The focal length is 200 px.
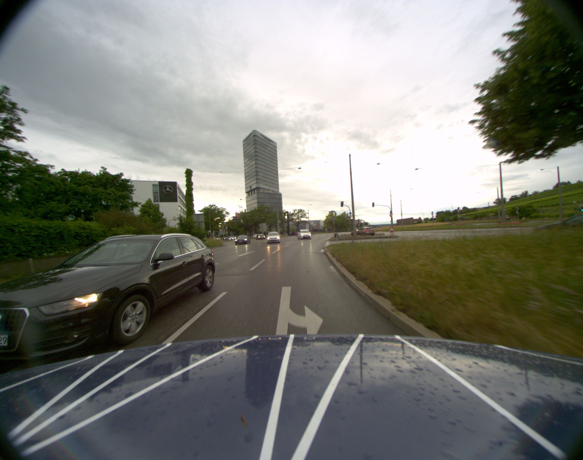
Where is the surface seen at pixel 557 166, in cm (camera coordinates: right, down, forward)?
(5646, -1390, 4363)

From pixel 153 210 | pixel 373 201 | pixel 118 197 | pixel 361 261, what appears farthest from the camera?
pixel 153 210

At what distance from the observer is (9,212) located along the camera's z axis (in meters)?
11.7

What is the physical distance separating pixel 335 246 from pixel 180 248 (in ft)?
40.1

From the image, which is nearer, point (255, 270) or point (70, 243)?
point (255, 270)

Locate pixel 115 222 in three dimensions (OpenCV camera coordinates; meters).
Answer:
(-15.25, -0.82, 17.66)

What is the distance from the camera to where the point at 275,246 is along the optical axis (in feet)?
70.4

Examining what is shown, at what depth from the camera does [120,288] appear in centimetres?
298

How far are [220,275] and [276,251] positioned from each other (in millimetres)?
8316

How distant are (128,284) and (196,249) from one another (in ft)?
7.75

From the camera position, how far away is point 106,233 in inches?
720

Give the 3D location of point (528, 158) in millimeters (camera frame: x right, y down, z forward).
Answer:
(7022, -2191, 6103)

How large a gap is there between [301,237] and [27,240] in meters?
27.9

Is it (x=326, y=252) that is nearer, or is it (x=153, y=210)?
(x=326, y=252)

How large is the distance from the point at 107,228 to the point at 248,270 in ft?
51.8

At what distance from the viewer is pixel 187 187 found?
31072 millimetres

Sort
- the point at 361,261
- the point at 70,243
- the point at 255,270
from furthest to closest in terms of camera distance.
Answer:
the point at 70,243 → the point at 255,270 → the point at 361,261

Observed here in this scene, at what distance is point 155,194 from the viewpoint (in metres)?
71.4

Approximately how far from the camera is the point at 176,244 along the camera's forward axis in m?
4.62

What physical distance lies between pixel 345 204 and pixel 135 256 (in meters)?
38.2

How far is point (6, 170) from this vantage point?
11269mm

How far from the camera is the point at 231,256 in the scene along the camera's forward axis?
47.5ft

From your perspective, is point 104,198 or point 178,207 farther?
point 178,207
